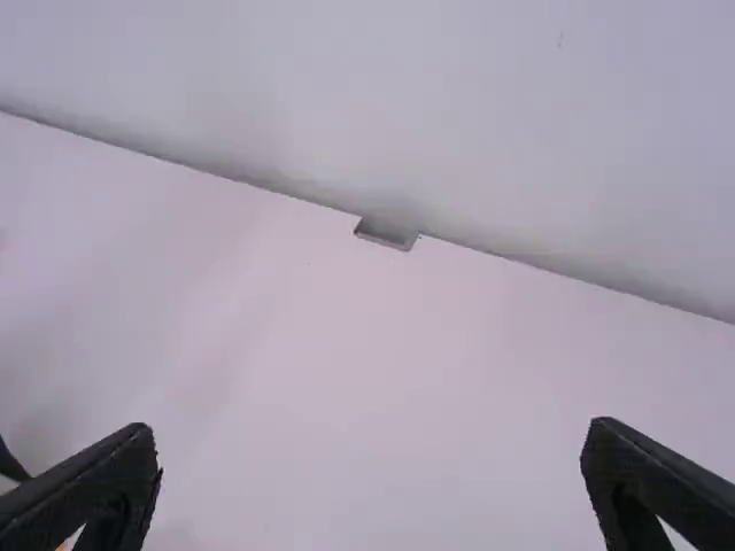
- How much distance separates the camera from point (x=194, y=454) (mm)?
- Estimated at 325 mm.
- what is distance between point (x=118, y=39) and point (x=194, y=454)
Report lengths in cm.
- approx 45.2 cm
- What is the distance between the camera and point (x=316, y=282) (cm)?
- Roughly 43.3 cm from the viewpoint.
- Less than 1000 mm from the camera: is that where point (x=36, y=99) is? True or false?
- true
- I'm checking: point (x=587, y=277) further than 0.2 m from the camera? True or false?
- true
